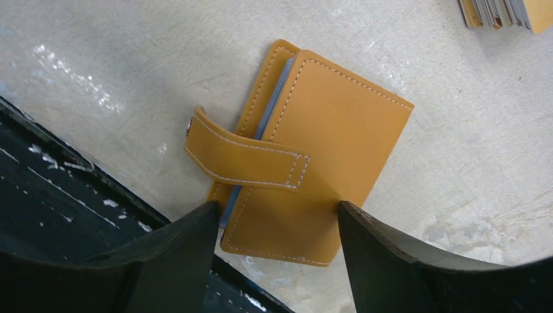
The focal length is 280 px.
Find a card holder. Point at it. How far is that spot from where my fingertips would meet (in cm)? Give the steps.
Where the fingertips would meet: pixel (278, 210), depth ≈ 14.8 cm
Card holder: pixel (313, 163), depth ≈ 13.7 cm
Ahead = object depth − fingertip depth = 13.7 − 14.8 = -1.1 cm
Right of the fingertips ≈ 1.7 cm
Down from the fingertips ≈ -2.5 cm
Straight-line distance = √(ahead² + right² + down²) = √((-1.1)² + 1.7² + (-2.5)²) = 3.2 cm
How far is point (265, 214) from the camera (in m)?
0.140
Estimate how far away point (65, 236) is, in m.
0.141
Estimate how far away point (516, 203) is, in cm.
20.0
